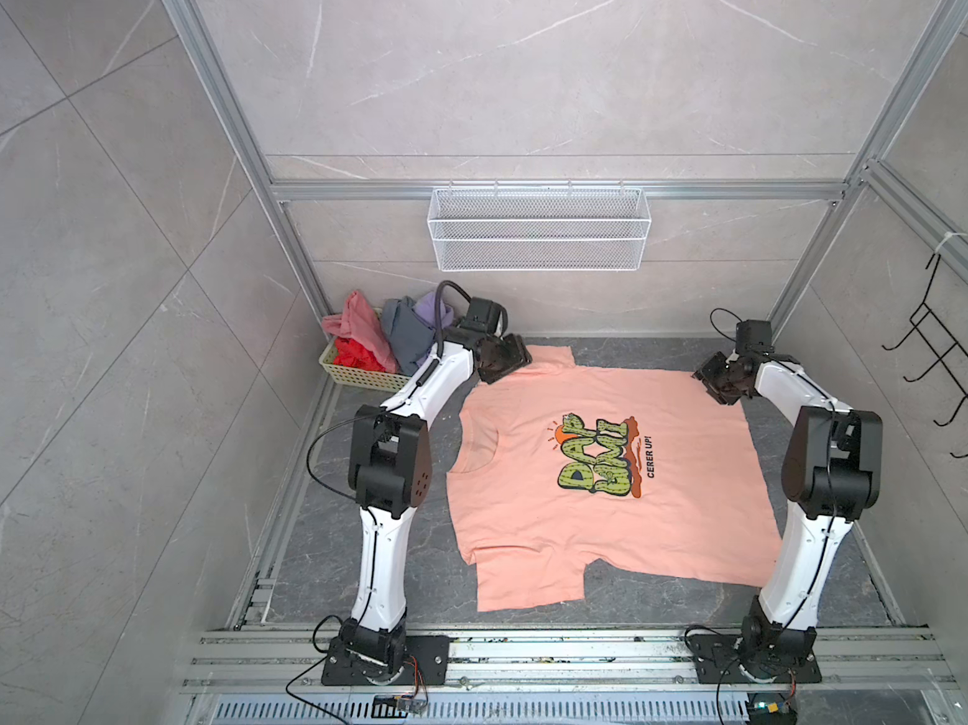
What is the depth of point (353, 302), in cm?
110.1
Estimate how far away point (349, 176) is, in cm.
92.2
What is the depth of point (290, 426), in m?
1.060
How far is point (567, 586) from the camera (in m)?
0.828
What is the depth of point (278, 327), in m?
1.013
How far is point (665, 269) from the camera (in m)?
1.100
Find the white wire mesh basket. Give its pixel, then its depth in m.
(472, 235), 0.897 m
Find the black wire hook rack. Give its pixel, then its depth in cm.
(927, 332), 78.3 cm
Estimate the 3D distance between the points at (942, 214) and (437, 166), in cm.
89.5
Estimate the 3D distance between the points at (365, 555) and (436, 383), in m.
0.253
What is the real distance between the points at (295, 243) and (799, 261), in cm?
117.6
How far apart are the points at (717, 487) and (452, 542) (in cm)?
56.0
